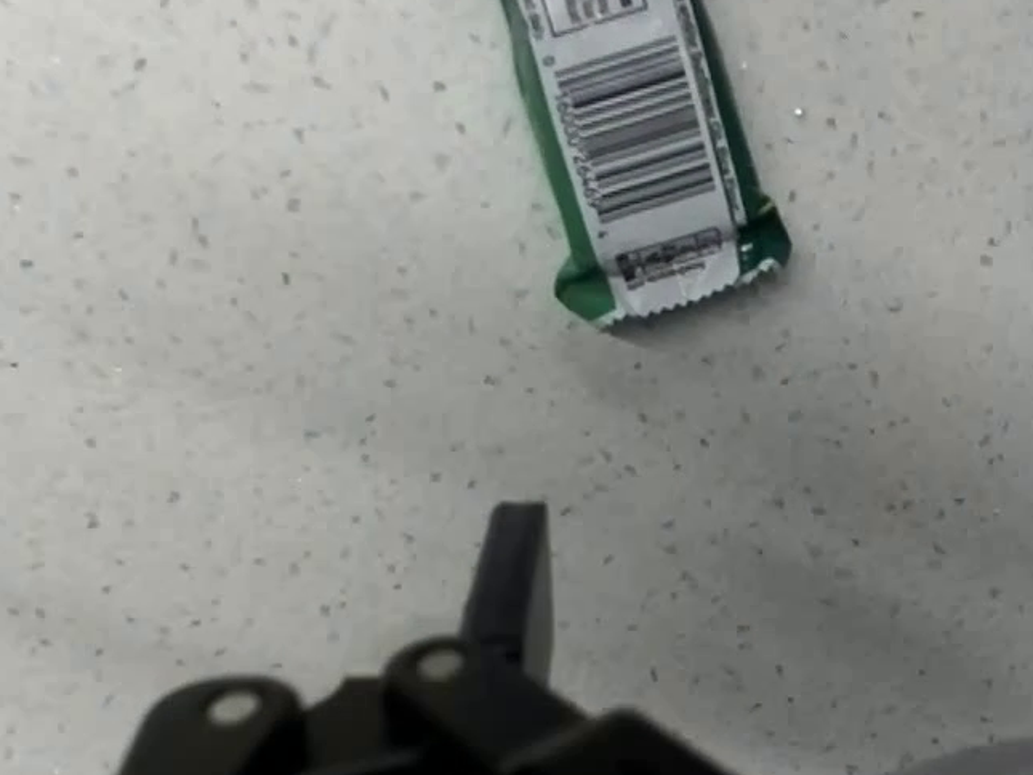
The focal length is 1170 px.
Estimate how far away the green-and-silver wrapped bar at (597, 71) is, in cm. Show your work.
True size ≈ 3.9 cm
Endpoints: (520, 91), (712, 42)
Apparent size = √((712 - 520)² + (91 - 42)²) = 198 px
Depth = focal length × true size / apparent size = 1170 × 3.9 / 198 = 23.0 cm
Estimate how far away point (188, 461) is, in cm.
27.2
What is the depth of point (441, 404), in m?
0.27
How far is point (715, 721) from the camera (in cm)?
30.5
